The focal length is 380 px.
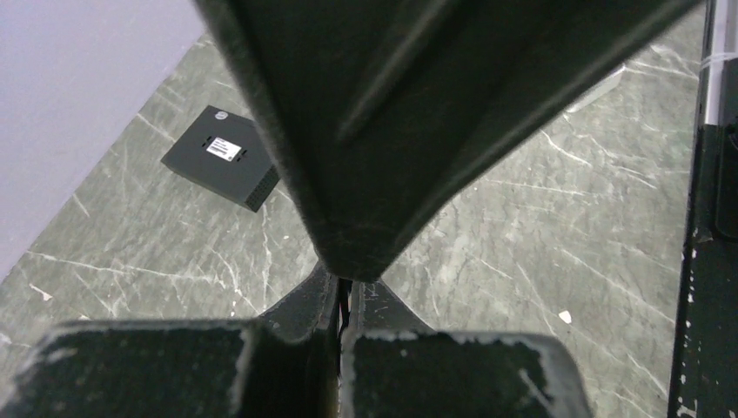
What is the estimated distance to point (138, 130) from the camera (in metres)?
0.56

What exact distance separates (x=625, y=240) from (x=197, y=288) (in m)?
0.41

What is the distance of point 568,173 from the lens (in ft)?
1.18

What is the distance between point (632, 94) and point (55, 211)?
73.0 cm

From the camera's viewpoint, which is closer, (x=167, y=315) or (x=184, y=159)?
(x=167, y=315)

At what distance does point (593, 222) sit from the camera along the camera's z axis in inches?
13.06

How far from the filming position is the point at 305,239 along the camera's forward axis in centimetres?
39.7

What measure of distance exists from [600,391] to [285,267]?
28.9 cm

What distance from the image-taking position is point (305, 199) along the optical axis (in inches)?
2.46

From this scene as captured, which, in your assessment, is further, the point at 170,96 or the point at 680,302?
the point at 170,96

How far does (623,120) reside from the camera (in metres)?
0.37

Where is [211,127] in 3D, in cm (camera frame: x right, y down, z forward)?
(-20.3, -10.8, 48.4)

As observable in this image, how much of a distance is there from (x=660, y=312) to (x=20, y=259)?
715mm

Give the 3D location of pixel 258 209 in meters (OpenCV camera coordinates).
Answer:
(-0.126, -0.002, 0.432)

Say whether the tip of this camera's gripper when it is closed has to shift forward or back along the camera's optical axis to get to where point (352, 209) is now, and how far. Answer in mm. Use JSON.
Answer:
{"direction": "back", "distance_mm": 84}

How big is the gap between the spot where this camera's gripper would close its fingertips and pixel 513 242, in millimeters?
236

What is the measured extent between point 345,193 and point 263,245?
0.36m

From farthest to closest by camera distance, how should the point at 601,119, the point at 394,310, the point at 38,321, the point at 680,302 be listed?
the point at 38,321
the point at 601,119
the point at 680,302
the point at 394,310

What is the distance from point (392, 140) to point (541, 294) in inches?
11.97

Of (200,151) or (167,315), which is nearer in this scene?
(167,315)

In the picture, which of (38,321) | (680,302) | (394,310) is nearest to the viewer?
(394,310)

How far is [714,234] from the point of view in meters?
0.30

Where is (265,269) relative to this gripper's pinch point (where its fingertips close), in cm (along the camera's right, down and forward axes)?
(-10.2, 4.3, 24.3)

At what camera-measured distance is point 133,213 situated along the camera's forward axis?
481 mm

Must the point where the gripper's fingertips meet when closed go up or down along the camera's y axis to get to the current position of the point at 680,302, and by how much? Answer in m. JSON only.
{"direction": "down", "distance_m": 0.053}

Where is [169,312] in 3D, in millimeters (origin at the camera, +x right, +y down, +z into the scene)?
(-211, 107, 397)

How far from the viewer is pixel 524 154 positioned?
381 mm
